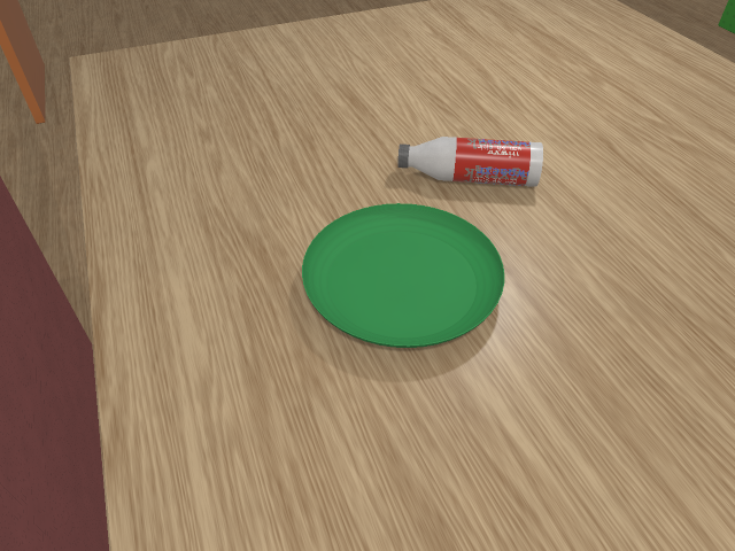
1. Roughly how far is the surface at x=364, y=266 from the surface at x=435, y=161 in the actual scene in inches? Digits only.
7
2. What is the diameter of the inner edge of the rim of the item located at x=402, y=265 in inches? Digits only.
8
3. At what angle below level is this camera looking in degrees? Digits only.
45
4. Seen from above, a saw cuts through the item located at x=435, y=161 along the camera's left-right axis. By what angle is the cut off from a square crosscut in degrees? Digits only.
83
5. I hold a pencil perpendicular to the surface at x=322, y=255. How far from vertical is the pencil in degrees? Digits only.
33
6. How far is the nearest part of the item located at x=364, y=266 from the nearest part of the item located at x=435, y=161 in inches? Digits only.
3
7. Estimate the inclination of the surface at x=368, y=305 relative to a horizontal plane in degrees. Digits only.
0
